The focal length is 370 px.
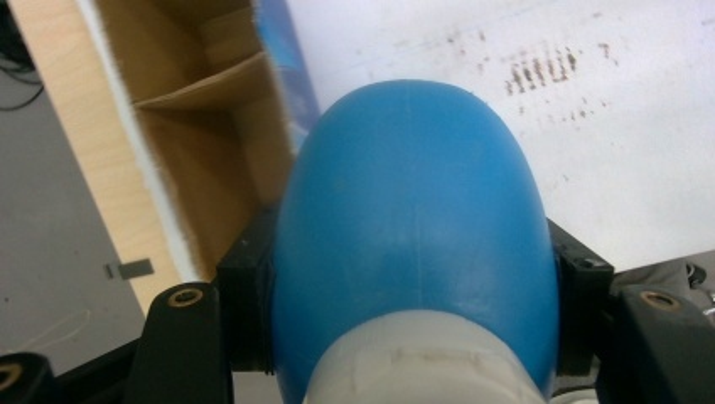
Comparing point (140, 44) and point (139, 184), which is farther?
point (139, 184)

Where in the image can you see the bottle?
[412,219]

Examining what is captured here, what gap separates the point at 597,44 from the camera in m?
0.366

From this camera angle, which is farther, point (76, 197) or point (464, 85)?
point (76, 197)

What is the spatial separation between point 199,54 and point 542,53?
34.6 cm

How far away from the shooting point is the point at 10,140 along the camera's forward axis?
1.117 metres

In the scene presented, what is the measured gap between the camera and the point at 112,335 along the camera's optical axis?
122.1 cm

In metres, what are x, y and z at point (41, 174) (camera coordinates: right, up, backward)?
(-0.983, 0.088, -1.127)

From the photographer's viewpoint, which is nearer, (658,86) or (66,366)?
(658,86)

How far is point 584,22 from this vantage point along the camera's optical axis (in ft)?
1.190

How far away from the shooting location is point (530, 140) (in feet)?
1.273

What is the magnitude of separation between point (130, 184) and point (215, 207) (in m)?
0.203

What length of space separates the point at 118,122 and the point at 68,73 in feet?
0.250

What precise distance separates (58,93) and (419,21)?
0.418 meters

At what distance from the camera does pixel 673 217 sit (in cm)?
39.7

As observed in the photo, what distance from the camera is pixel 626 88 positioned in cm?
37.3

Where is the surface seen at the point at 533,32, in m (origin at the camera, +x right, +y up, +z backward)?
(0.177, 0.172, -0.367)

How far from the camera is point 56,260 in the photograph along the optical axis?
46.43 inches
